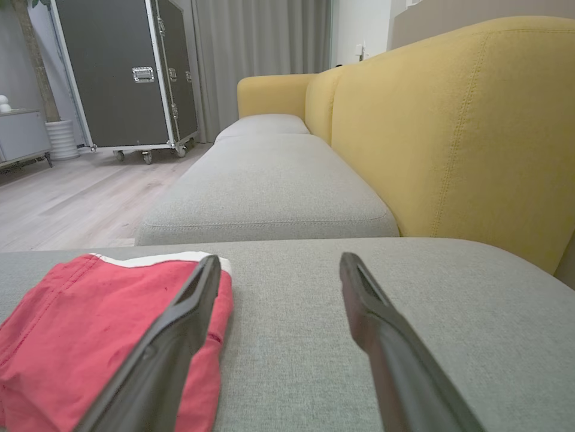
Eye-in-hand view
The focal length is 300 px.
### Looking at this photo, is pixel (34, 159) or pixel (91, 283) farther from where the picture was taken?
pixel (34, 159)

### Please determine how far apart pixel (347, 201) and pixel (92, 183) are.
2.10 m

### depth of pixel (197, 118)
3.40 m

